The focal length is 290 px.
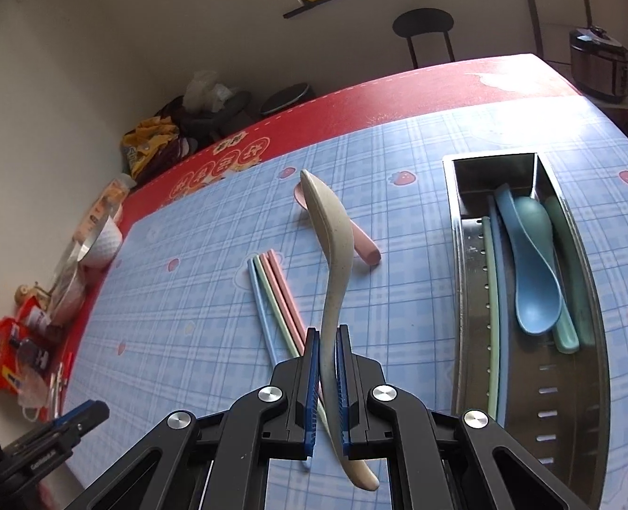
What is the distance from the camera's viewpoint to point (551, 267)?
0.514 feet

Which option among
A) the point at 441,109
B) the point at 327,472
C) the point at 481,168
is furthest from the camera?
the point at 441,109

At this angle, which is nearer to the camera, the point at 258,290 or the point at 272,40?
the point at 258,290

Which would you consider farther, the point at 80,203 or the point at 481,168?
the point at 80,203

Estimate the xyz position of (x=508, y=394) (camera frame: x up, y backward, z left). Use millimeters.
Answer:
(-88, -138, -123)

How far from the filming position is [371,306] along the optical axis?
22.7 cm

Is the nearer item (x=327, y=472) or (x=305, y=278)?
(x=327, y=472)

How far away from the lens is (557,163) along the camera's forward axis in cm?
21.2

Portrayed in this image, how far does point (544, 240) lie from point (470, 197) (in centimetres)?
8.8

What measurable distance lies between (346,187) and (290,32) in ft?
3.572

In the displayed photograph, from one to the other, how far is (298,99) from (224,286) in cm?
97.2

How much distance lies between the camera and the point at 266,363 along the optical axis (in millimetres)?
240

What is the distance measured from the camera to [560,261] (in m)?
0.161

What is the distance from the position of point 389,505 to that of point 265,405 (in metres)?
0.146

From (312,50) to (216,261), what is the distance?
1.116 metres

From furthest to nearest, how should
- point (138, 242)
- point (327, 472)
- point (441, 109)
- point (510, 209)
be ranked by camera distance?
point (138, 242) > point (441, 109) > point (510, 209) > point (327, 472)

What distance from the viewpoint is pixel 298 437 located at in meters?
0.064

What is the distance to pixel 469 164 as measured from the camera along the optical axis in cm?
22.2

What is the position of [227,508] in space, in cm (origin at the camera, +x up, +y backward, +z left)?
(-4.7, -3.7, 1.7)

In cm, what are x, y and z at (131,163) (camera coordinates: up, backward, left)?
(38.0, -98.5, 74.8)

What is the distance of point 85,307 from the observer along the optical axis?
0.553 meters

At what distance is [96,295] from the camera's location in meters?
0.543

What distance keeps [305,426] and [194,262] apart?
1.199 feet
